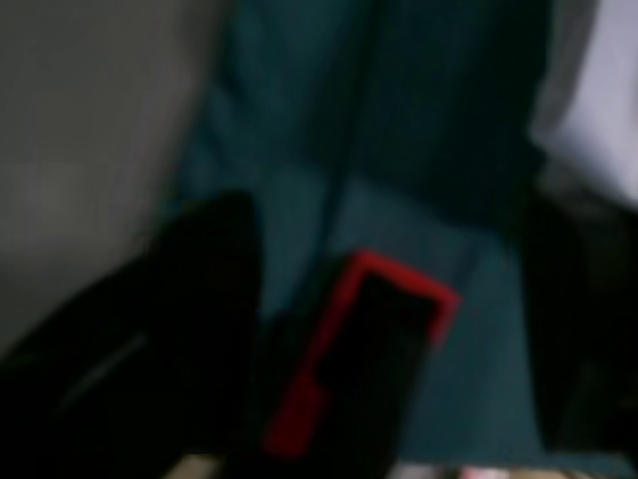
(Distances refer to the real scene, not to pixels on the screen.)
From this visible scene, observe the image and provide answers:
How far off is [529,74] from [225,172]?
8.0cm

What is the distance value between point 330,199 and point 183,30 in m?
0.050

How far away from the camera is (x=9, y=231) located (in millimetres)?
151

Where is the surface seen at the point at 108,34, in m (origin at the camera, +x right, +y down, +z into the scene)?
(-0.046, -0.045, 0.151)

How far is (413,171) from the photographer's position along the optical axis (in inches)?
6.08

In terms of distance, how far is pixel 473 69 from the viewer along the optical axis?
0.155 meters

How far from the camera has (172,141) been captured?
152 millimetres

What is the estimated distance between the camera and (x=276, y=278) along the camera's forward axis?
0.500ft

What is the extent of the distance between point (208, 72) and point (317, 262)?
0.166ft

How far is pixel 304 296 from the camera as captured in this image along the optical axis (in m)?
0.153

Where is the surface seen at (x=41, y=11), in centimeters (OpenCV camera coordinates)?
(-5.9, -4.9, 15.0)

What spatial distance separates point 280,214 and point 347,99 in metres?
0.032

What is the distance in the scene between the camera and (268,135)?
151 millimetres

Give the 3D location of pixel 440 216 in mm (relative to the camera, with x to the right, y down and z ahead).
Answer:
(31, -6, 155)

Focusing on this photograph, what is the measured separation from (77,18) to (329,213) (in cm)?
6.9

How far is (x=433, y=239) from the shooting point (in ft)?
0.510

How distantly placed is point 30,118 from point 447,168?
96 millimetres

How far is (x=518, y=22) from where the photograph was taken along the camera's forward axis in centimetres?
15.5
